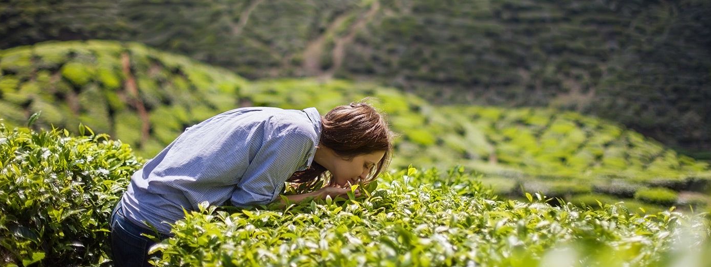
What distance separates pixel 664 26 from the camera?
18.4 metres

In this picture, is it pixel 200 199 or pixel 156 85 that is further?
pixel 156 85

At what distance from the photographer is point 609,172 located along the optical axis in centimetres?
1113

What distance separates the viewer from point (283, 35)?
18.9 metres

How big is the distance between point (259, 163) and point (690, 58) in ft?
61.9

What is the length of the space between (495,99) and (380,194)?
1520 cm

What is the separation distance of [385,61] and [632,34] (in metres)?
8.82

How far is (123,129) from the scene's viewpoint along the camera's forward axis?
10.5m

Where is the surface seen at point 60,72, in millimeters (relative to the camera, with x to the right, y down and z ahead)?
(-5728, -1180, 10677)

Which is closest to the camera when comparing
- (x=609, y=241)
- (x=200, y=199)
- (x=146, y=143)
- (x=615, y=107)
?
(x=609, y=241)

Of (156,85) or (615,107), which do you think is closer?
(156,85)

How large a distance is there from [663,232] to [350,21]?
18.8 meters

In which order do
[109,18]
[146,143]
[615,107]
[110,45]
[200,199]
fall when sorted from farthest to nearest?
[109,18] → [615,107] → [110,45] → [146,143] → [200,199]

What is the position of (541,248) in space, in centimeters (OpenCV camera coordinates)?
(56, 34, 158)

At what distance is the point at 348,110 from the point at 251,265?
0.79 metres

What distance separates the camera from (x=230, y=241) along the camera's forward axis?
5.97 ft

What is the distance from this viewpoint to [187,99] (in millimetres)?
12116

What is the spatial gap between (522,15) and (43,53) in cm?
1519

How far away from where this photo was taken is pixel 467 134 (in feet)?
44.8

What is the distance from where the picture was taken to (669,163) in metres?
13.0

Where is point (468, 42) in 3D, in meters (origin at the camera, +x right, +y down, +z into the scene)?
(3.99, -3.20, 18.72)

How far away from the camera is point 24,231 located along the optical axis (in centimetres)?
230

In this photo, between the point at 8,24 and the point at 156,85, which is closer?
the point at 156,85
